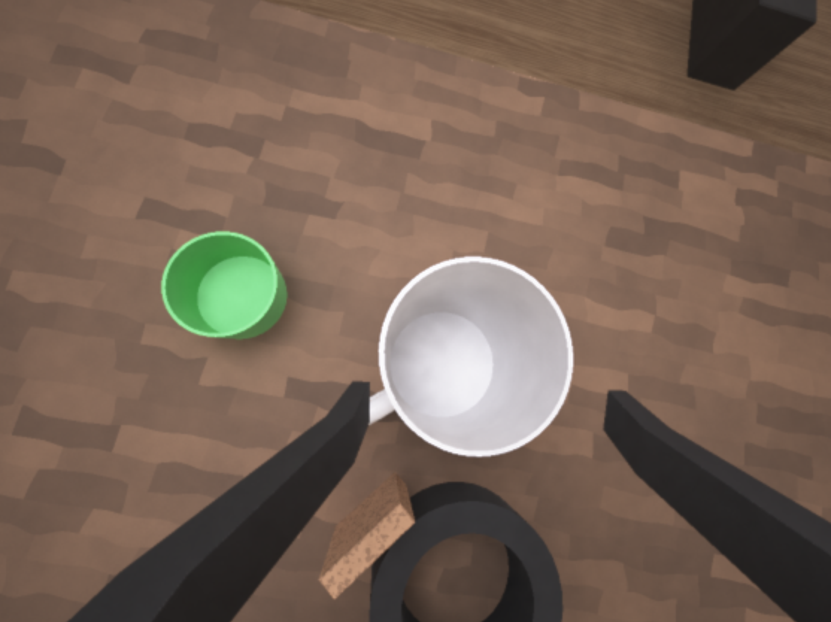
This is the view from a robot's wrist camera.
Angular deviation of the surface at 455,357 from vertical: 90 deg
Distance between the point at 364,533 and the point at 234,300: 177 mm
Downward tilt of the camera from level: 79 deg
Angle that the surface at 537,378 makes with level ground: 89 deg
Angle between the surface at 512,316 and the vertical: 2 deg
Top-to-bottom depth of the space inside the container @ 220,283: 38 mm
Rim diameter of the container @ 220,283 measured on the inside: 62 mm
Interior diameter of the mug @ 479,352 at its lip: 86 mm
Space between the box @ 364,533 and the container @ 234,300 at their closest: 130 mm
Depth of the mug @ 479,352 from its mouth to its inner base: 114 mm
